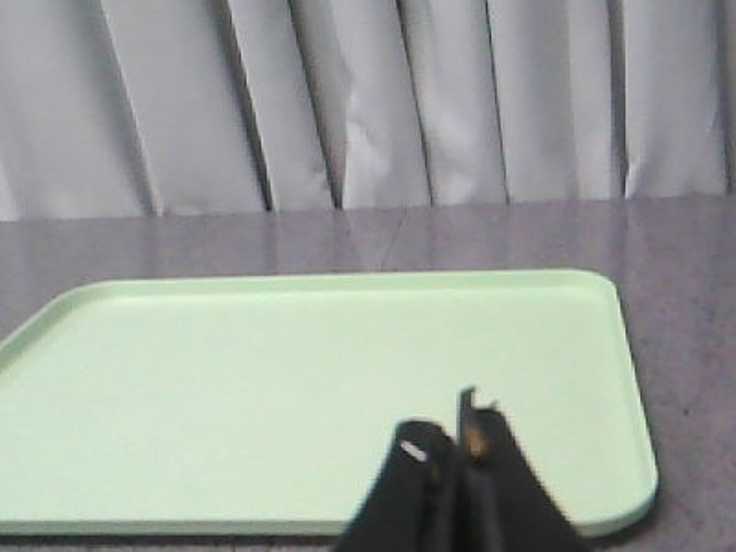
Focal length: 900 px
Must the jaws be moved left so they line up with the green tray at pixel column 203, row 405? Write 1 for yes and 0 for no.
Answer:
1
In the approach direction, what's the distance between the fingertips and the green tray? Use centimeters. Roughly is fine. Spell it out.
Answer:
thirty-two centimetres
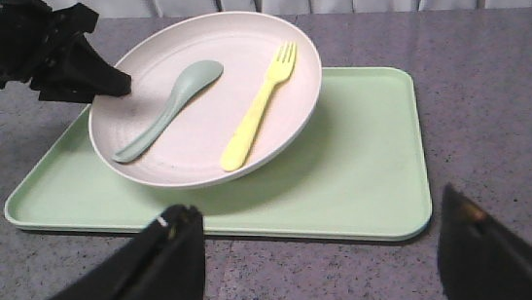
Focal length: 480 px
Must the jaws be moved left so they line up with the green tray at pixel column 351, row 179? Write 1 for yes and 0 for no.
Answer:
0
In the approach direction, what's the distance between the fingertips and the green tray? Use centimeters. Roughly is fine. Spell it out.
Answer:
twenty-nine centimetres
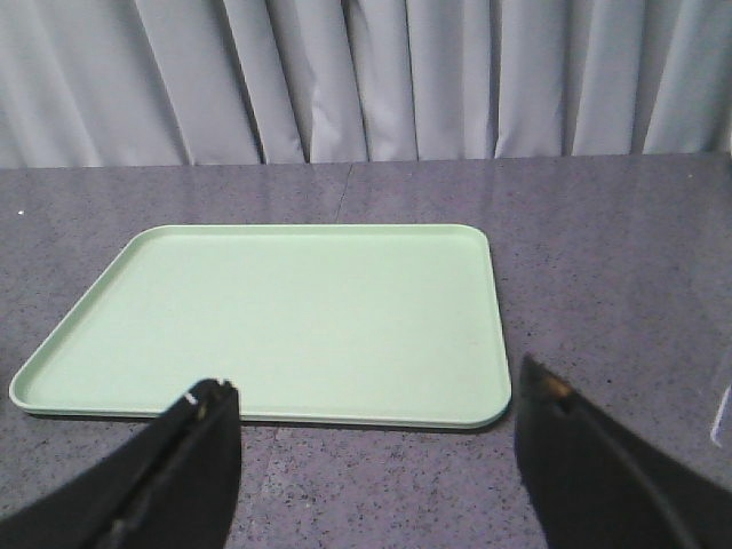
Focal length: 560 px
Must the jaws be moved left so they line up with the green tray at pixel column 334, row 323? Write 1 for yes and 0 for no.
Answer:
1
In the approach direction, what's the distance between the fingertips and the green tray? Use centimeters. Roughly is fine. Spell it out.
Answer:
thirty-three centimetres
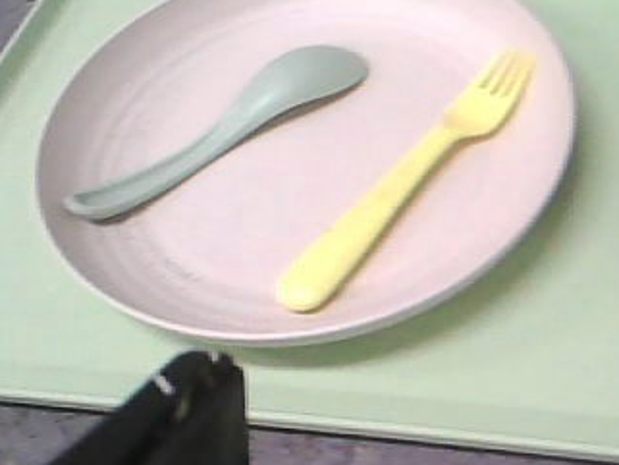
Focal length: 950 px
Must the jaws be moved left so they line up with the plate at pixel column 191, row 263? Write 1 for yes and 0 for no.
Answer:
1
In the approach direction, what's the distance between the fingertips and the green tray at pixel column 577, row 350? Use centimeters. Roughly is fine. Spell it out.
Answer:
twenty centimetres
